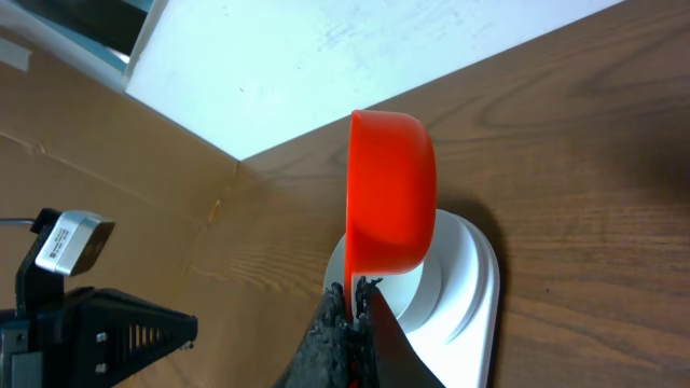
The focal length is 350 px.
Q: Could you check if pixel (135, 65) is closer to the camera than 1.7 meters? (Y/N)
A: Y
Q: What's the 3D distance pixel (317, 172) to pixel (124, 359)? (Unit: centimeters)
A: 45.8 centimeters
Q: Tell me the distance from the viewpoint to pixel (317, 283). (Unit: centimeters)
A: 49.9 centimeters
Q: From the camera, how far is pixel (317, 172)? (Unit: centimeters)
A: 66.3 centimeters
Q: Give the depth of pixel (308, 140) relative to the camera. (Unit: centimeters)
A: 76.8 centimeters
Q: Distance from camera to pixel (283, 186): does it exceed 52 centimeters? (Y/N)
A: Y
